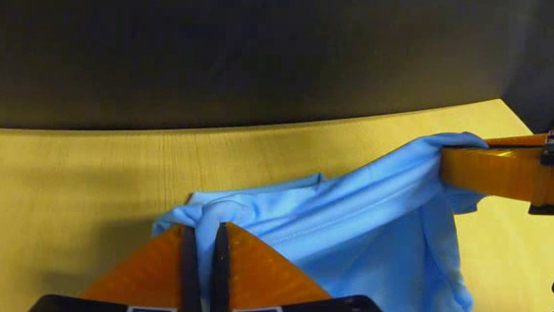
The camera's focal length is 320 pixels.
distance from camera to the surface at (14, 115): 23.3 cm
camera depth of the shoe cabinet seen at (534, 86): not in view
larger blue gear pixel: not in this picture
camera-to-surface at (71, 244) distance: 23.7 cm
